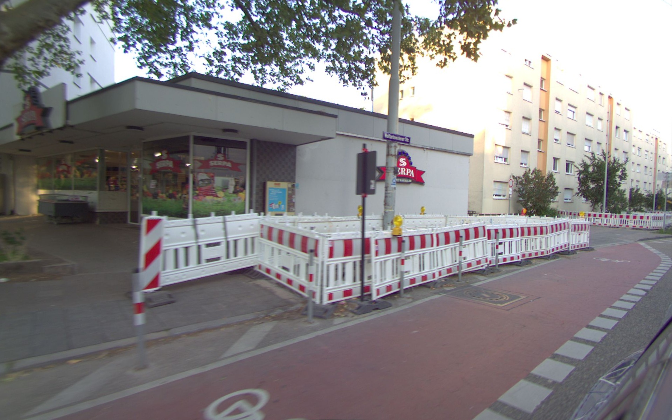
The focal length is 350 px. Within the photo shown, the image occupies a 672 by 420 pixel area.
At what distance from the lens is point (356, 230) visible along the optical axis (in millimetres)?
8644

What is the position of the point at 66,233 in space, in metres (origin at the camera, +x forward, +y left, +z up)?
(9.37, 7.15, -0.71)

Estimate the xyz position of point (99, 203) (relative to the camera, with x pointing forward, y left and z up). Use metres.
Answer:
(12.22, 8.15, 0.08)

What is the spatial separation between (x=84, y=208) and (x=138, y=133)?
438 cm

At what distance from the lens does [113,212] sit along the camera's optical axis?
41.4 ft

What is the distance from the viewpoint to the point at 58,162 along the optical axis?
1721 centimetres

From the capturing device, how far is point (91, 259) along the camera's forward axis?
6.97m

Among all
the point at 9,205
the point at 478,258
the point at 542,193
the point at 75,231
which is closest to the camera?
the point at 478,258

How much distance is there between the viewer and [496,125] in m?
26.6

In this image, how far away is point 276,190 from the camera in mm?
9854

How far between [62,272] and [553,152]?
122 feet

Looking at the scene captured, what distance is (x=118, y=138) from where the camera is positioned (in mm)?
10691

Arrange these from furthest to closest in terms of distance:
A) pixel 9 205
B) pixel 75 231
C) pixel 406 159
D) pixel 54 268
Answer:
pixel 9 205 → pixel 406 159 → pixel 75 231 → pixel 54 268

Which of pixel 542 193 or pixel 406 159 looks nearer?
pixel 406 159

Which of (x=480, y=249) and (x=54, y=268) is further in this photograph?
(x=480, y=249)

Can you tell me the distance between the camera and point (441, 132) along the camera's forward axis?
14.3m

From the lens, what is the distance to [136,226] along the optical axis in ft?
36.7

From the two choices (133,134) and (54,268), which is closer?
(54,268)

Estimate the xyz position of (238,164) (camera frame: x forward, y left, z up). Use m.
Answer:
(9.44, 2.52, 1.08)

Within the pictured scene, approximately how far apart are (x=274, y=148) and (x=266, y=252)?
4.38 m

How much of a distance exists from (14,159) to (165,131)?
11.9m

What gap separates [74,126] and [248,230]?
19.3 ft

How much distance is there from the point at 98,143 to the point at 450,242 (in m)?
11.8
